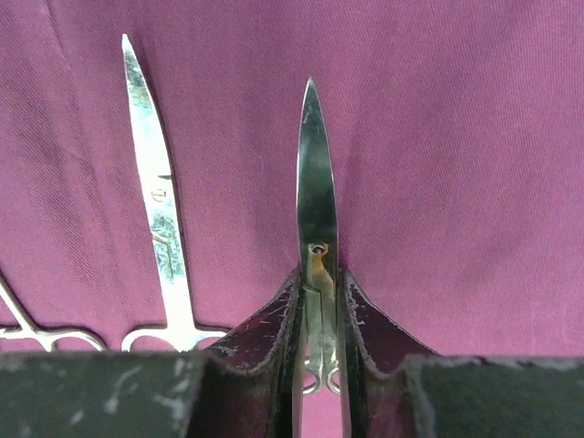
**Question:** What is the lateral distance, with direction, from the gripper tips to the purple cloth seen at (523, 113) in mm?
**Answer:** right 62 mm

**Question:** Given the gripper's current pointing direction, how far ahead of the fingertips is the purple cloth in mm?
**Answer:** ~22 mm

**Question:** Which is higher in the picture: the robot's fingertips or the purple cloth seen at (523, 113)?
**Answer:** the purple cloth seen at (523, 113)

